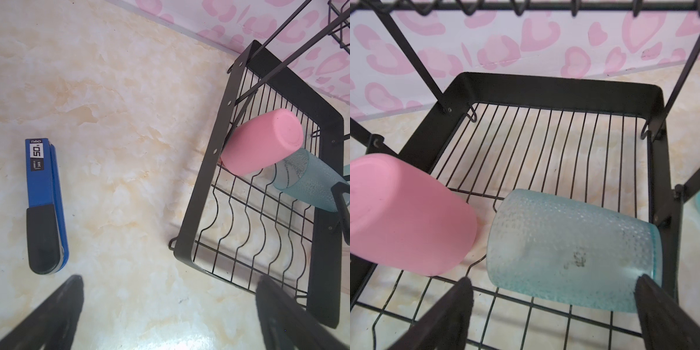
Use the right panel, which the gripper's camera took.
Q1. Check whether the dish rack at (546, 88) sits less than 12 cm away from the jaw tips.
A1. No

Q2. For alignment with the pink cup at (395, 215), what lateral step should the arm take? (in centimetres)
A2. 10.2 cm to the left

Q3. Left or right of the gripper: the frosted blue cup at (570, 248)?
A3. Right

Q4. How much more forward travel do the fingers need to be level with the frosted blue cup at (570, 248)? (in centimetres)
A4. 3.5 cm

